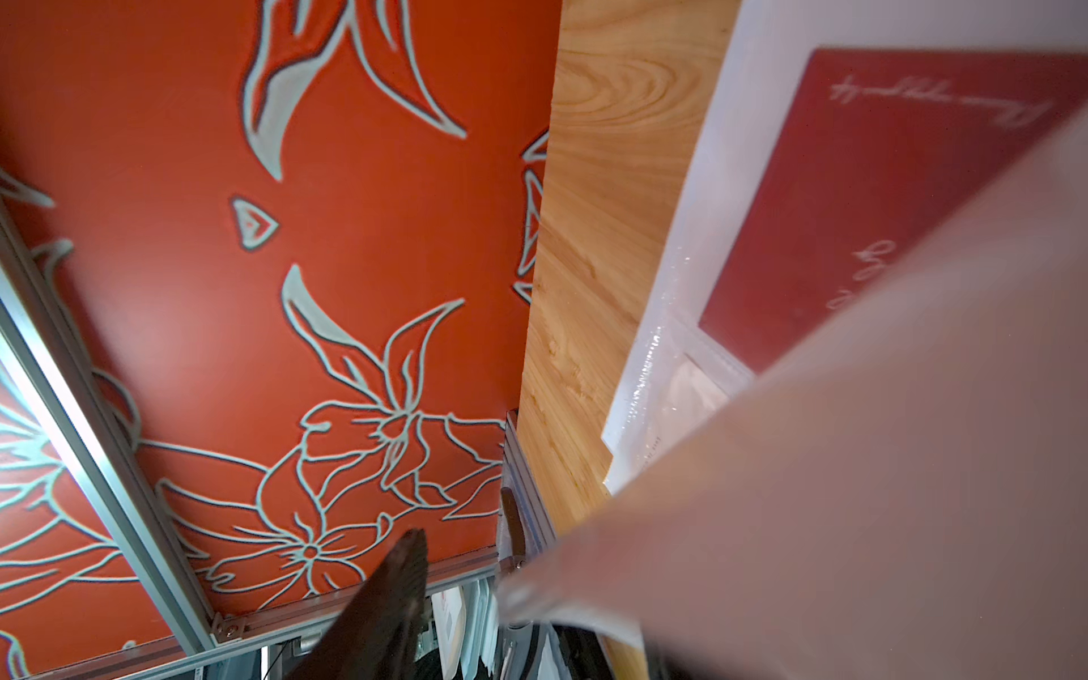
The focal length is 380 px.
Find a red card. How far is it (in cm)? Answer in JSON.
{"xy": [904, 128], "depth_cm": 9.7}
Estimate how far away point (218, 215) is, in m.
0.327
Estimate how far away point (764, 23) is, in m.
0.136
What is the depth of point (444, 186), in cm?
37.7
